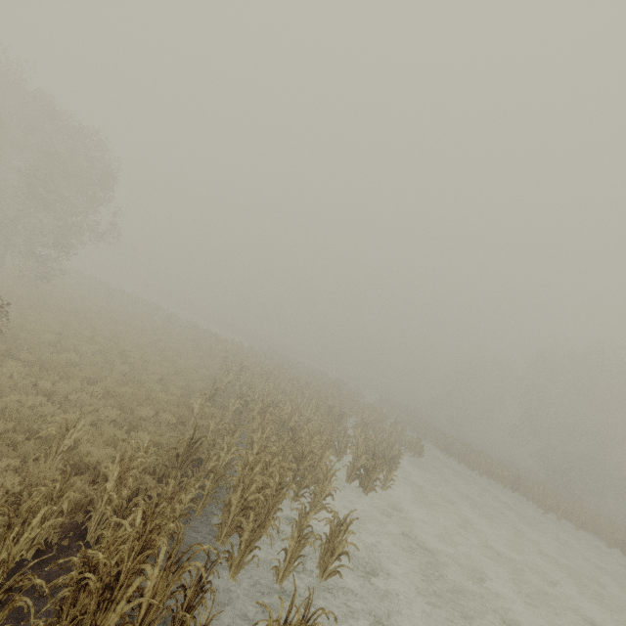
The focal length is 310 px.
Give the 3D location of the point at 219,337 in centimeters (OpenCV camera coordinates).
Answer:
(-913, 244, 3059)

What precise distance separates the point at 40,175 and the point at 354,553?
1022 inches

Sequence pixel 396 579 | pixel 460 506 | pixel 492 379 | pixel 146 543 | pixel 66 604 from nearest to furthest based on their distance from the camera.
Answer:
1. pixel 66 604
2. pixel 146 543
3. pixel 396 579
4. pixel 460 506
5. pixel 492 379

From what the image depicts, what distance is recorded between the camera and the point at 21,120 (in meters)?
21.0

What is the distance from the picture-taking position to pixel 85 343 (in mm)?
15258

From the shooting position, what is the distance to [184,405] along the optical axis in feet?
42.7

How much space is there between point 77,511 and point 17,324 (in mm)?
11161

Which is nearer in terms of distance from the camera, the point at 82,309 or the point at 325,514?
the point at 325,514

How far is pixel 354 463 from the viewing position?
13.7 meters

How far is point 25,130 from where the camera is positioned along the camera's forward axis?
20.6m

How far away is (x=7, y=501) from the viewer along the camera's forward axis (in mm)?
5785

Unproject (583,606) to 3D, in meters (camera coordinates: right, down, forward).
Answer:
(10.77, 11.71, 12.47)

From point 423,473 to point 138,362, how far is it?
743 inches

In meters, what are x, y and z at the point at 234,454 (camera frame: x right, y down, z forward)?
(-2.32, 4.16, 9.21)

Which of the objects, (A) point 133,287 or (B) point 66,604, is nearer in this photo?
(B) point 66,604

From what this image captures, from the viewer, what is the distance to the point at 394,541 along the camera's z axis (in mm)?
10969

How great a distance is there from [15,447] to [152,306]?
97.1 feet

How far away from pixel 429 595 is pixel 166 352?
1904 centimetres

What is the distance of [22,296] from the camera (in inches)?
742

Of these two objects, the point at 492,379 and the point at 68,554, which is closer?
the point at 68,554

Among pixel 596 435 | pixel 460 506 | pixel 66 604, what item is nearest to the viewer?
pixel 66 604

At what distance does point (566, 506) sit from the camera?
24.2 m
